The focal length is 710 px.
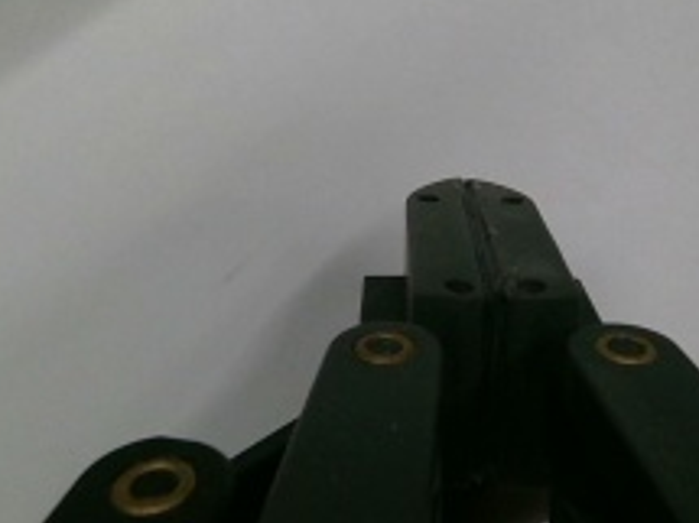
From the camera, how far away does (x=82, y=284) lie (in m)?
0.12

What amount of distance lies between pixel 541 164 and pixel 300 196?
44mm

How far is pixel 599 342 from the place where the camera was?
71mm

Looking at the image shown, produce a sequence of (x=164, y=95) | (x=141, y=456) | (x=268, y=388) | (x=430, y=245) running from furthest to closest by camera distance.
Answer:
1. (x=164, y=95)
2. (x=268, y=388)
3. (x=430, y=245)
4. (x=141, y=456)

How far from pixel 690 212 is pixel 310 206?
0.07m

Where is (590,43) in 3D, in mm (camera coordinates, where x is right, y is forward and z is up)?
(49, 138, 44)

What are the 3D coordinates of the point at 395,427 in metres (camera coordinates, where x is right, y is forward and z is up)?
(0.004, 0.061, -0.014)

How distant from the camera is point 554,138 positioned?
0.13 meters

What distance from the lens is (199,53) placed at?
0.447 feet

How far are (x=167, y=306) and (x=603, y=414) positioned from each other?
7.5cm

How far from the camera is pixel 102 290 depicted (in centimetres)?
11.8

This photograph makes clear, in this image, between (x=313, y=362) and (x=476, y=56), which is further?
(x=476, y=56)

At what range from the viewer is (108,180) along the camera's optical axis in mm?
125

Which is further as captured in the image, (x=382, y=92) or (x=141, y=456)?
(x=382, y=92)

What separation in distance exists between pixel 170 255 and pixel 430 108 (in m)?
0.05

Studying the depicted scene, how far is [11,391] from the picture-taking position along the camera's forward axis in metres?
0.11

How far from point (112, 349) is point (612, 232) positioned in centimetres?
8.6

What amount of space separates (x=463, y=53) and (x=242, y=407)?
0.08m

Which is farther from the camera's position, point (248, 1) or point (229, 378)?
point (248, 1)

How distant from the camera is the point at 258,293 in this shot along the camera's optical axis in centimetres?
11.8

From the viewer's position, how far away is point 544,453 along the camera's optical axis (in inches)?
3.09

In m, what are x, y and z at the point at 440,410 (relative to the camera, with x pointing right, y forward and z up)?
(0.009, 0.065, -0.014)

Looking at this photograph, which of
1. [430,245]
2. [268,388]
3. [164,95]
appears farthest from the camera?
[164,95]
